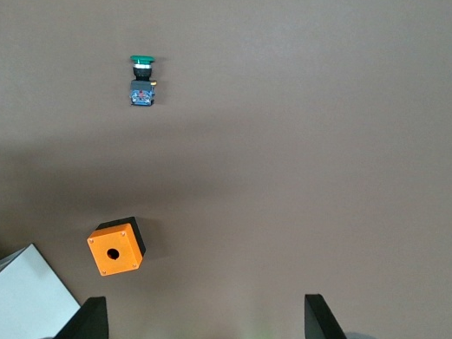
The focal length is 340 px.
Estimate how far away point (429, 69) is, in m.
0.568
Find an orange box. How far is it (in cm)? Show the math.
Location: (115, 243)
Edges: (108, 222), (124, 271)
Size in pixels = √((124 − 108)² + (271 − 222)²) = 52 px
True size ≈ 9.6 cm
Distance = focal length × true size / size in pixels = 340 × 9.6 / 52 = 62.8 cm
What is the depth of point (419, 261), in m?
0.678
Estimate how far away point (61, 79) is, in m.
0.568
